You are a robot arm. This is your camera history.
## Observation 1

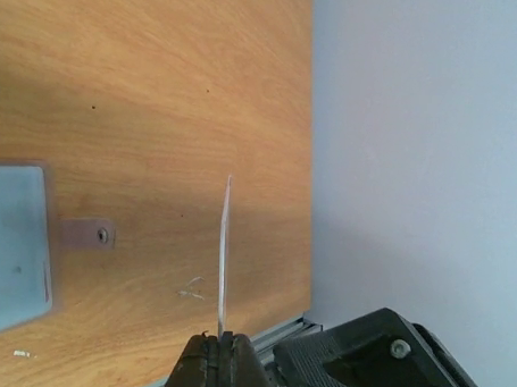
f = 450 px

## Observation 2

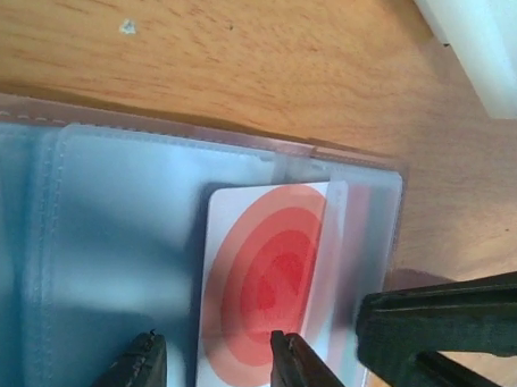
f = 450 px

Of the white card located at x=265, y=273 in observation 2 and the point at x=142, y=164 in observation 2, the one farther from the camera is the white card located at x=265, y=273 in observation 2.
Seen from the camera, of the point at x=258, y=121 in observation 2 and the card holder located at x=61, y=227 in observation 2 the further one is the point at x=258, y=121 in observation 2.
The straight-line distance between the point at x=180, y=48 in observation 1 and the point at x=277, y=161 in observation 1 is 25.9 cm.
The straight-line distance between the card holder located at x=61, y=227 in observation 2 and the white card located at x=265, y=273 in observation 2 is 5.5 cm.
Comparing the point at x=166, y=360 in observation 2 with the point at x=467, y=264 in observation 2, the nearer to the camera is the point at x=166, y=360 in observation 2.
